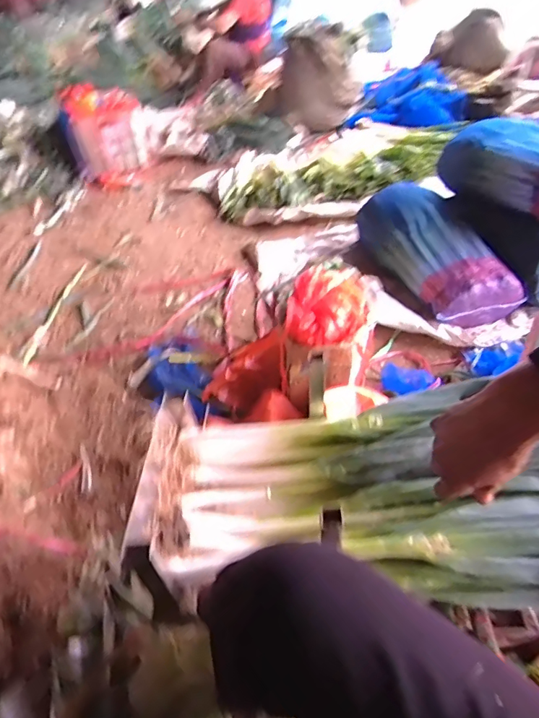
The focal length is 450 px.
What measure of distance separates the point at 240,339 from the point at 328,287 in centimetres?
47.7

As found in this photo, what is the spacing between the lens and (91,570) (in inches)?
35.63

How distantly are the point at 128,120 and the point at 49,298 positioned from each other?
1.315 m

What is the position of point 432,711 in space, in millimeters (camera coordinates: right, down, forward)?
(136, 295, 374)

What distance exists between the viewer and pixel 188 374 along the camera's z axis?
4.263 ft

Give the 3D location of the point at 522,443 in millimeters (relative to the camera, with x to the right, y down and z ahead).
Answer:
(198, 66, 356)

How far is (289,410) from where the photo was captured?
3.683 ft

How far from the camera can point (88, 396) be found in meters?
1.279

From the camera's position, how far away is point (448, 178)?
1835mm

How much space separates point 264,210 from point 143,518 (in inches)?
66.44

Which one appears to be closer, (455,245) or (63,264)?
(455,245)

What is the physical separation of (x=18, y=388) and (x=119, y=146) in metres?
1.816

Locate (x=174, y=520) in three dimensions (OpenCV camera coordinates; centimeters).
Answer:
(-14.7, 25.0, 69.9)

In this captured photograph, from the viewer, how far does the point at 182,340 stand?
1.429 metres

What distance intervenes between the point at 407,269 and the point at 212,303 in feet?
2.191

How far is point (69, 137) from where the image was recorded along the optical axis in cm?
245.8

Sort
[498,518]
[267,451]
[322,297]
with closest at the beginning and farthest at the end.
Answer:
[498,518], [267,451], [322,297]

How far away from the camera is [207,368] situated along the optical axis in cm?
133.9

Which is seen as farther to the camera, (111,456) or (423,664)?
(111,456)

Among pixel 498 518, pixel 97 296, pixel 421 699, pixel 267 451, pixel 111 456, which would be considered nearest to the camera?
pixel 421 699

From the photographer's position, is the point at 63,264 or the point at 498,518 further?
the point at 63,264

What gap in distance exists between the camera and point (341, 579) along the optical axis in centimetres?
44.3

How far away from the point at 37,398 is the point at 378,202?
128.0cm
